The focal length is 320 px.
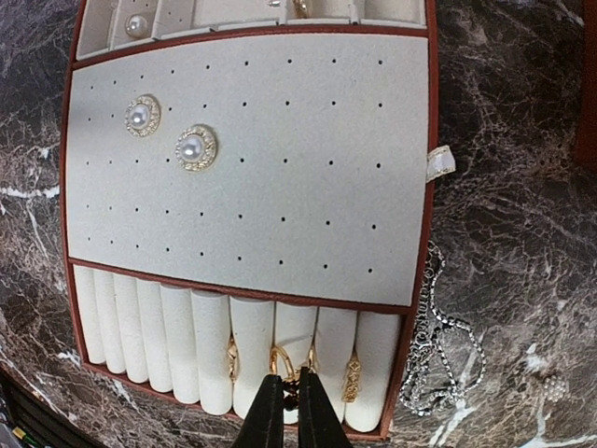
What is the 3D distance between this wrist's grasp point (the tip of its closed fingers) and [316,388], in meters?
0.016

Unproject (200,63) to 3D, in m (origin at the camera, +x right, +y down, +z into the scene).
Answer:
(-0.032, -0.057, 0.100)

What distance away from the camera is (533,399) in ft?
0.373

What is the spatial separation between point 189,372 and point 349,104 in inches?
4.68

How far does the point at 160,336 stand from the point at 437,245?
0.387 ft

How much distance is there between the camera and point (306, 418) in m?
0.069

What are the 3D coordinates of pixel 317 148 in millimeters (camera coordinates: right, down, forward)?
(9, -23, 96)

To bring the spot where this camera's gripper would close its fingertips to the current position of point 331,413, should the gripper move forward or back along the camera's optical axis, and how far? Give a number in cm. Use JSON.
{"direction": "back", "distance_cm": 2.5}

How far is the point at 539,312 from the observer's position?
0.109m

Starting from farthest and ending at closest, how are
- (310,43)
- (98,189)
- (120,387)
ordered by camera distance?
(120,387), (98,189), (310,43)

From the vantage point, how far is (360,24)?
8.8 centimetres

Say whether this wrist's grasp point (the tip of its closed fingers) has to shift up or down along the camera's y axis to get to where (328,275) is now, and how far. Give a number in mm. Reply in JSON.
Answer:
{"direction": "up", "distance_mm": 35}

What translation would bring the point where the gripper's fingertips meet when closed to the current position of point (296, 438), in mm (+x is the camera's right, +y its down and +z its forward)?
(3, 60, 48)

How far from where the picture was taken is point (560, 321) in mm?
107

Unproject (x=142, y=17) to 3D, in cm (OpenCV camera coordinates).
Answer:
(-6.5, -9.1, 11.0)

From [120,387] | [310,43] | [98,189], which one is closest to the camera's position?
[310,43]

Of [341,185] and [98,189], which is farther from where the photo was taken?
[98,189]

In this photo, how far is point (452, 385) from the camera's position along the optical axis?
119mm

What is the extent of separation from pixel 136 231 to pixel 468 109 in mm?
137

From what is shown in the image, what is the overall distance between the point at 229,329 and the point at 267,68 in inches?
3.65

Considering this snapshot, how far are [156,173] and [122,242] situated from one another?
33 mm

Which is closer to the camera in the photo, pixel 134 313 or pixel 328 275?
pixel 328 275

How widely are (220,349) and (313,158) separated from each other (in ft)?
0.255

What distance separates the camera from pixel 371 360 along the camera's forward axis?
0.105 metres

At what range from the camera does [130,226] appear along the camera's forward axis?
0.377 ft

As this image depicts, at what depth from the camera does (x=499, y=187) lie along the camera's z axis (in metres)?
0.106

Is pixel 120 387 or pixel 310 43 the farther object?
pixel 120 387
